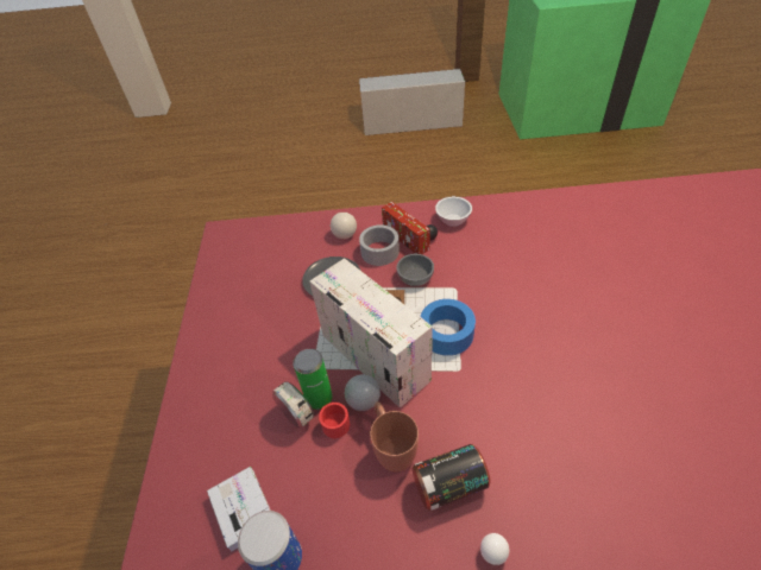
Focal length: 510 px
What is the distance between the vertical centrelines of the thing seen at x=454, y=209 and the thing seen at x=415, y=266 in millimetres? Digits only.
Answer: 223
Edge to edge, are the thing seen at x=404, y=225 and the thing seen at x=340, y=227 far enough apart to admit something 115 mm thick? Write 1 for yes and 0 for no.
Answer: 0
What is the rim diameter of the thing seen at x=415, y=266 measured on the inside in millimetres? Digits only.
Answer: 78
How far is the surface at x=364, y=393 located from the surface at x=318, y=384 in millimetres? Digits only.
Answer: 86
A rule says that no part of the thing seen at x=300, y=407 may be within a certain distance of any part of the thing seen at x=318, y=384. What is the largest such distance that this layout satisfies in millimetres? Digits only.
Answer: 9
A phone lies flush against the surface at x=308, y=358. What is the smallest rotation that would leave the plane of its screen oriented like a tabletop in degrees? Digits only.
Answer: 0
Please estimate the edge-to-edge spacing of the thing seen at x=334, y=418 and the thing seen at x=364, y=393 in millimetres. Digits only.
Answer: 11
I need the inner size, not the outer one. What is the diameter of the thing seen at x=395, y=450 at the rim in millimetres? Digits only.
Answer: 77
